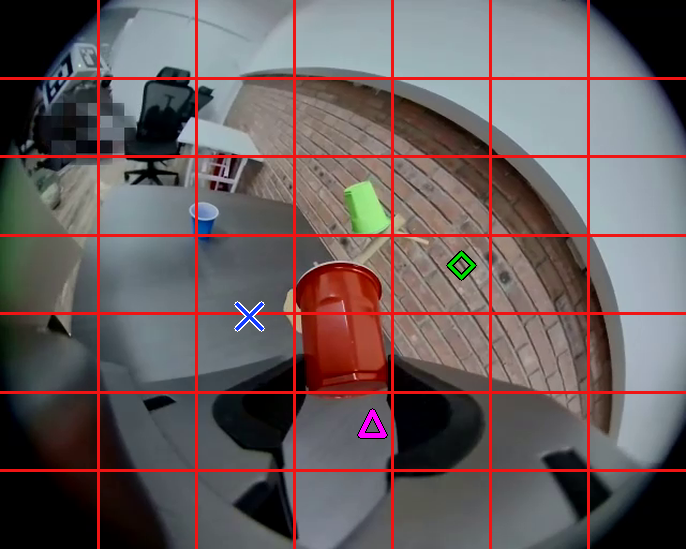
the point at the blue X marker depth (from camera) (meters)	0.333
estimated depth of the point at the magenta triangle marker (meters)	0.338
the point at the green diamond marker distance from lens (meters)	0.437
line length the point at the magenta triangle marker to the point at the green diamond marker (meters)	0.514
